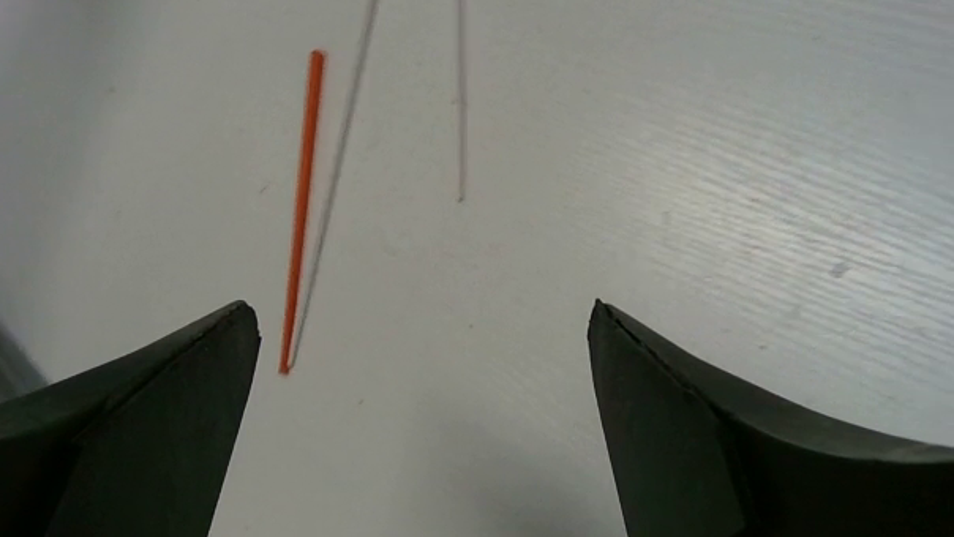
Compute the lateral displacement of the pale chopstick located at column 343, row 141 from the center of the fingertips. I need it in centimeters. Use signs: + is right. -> -5.4
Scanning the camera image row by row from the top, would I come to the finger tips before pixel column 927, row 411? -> yes
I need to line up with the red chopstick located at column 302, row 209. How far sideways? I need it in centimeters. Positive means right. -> -7.8
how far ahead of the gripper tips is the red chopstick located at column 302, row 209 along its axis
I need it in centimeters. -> 15.8
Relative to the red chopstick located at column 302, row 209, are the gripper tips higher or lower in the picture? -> lower
